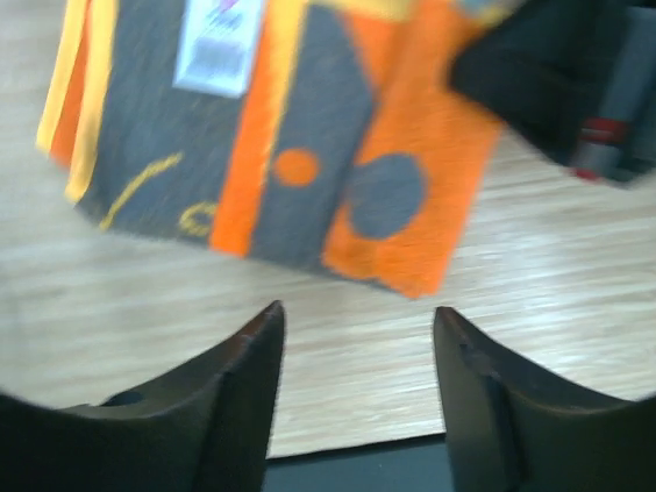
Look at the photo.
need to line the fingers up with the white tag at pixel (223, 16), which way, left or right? left
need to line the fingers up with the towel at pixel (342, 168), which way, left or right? left
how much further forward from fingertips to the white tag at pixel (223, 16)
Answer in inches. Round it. 5 in
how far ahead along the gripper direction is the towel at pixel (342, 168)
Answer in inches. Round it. 3 in
